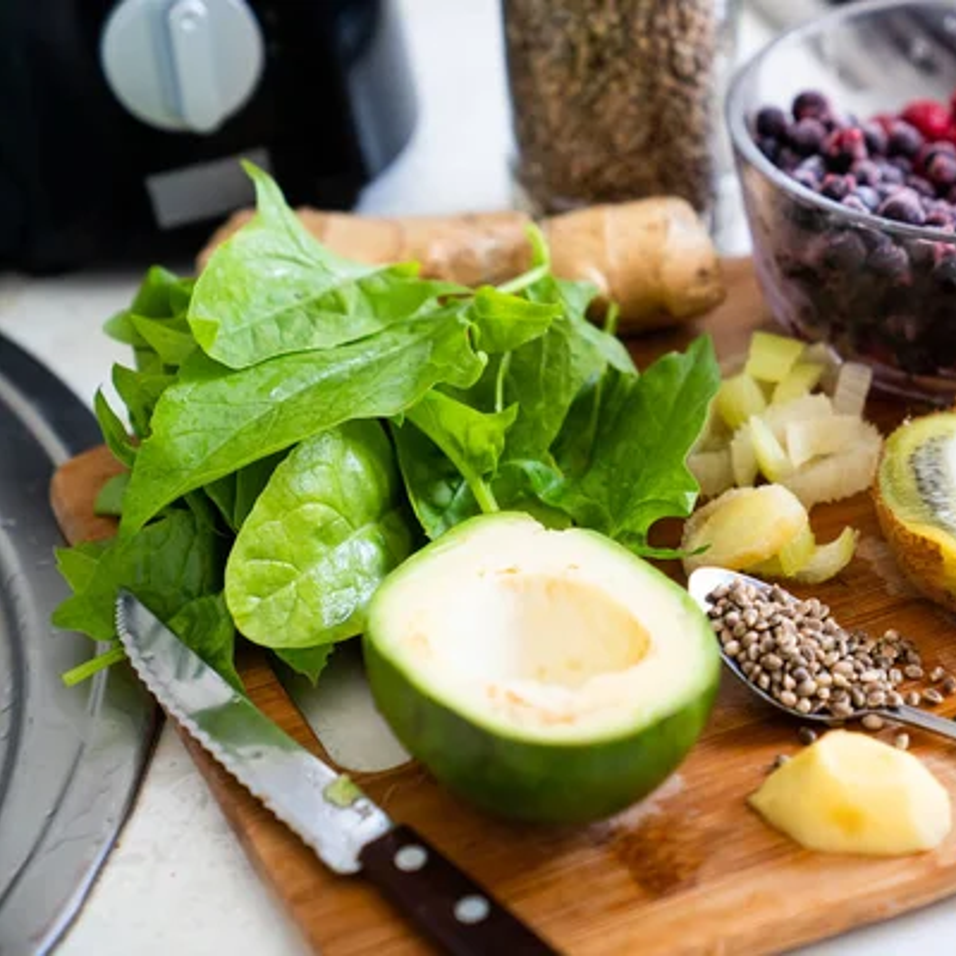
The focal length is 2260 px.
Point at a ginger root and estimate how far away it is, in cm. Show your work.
Location: (579, 249)
Edges: (225, 225), (718, 268)
Size in pixels = sqrt((718 - 225)**2 + (268 - 225)**2) = 495 px
Real size ~ 13.9 cm
Depth = focal length * real size / size in pixels = 2260 * 13.9 / 495 = 63.5 cm
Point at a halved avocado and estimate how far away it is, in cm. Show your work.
Location: (541, 668)
Edges: (369, 615), (706, 718)
Size in pixels = sqrt((706 - 369)**2 + (718 - 615)**2) = 352 px
Real size ~ 7.4 cm
Depth = focal length * real size / size in pixels = 2260 * 7.4 / 352 = 47.5 cm
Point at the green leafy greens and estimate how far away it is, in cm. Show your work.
Location: (359, 436)
Edges: (58, 555), (713, 359)
Size in pixels = sqrt((713 - 58)**2 + (555 - 359)**2) = 684 px
Real size ~ 16.4 cm
Depth = focal length * real size / size in pixels = 2260 * 16.4 / 684 = 54.2 cm
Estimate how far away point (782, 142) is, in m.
0.634
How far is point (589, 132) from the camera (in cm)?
66.8
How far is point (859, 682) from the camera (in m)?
0.518
